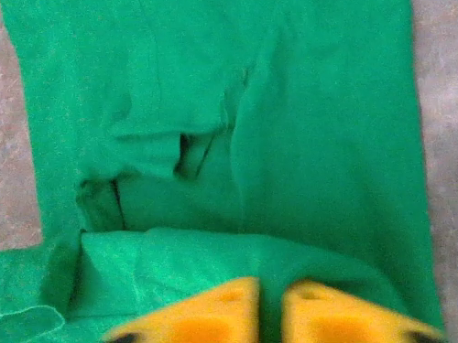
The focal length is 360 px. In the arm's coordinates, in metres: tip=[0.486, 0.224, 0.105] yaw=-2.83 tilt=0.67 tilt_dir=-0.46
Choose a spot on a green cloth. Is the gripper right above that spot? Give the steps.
Green cloth: pixel (221, 88)
Going straight down, the gripper lands at: (355, 237)
Gap right in the image ≈ -0.068 m
Gap up in the image ≈ 0.071 m
Image right, in the arm's axes = (cos(yaw), sin(yaw)) = (cos(-2.83), sin(-2.83)) = (-0.952, -0.307)
Image up, in the arm's axes = (-sin(yaw), cos(yaw)) = (0.307, -0.952)
Move = gap right * image right + gap up * image up = -0.068 * (-0.952, -0.307) + 0.071 * (0.307, -0.952) = (0.087, -0.047) m
Target = tip + move = (0.486, 0.224) + (0.087, -0.047) = (0.573, 0.177) m
Distance to move = sqrt(0.087^2 + (-0.047)^2) = 0.099 m
Lined up (within 0.02 m)? 0.099 >= 0.02, so no
